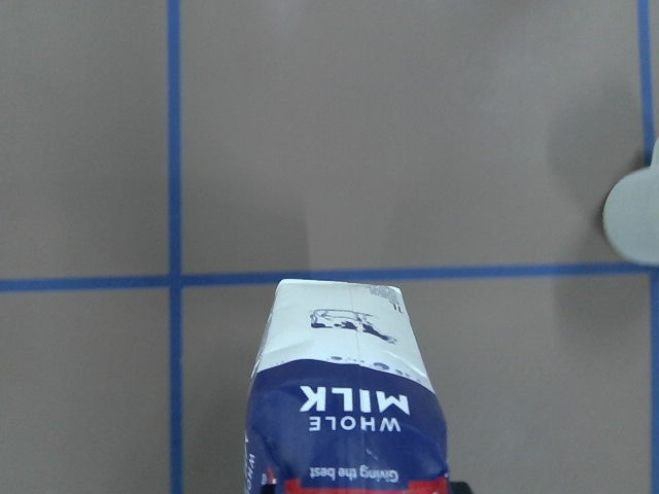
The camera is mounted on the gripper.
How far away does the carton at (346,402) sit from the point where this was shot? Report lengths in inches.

It's roughly 6 in from the lens.

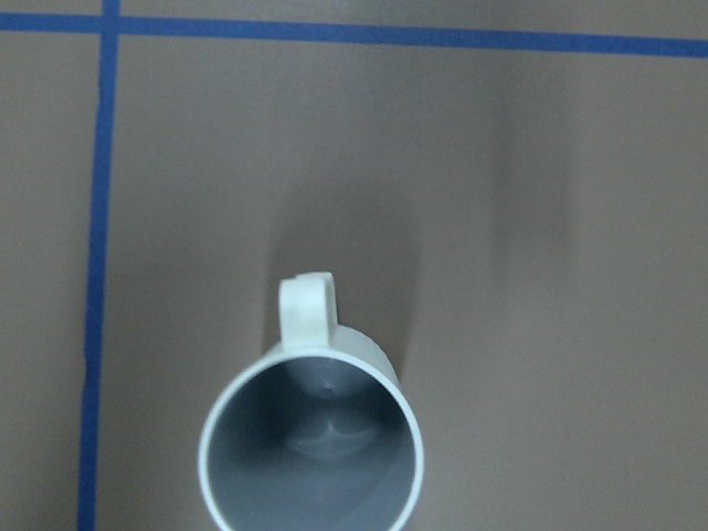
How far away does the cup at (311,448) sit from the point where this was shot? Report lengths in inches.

It's roughly 11 in from the lens.

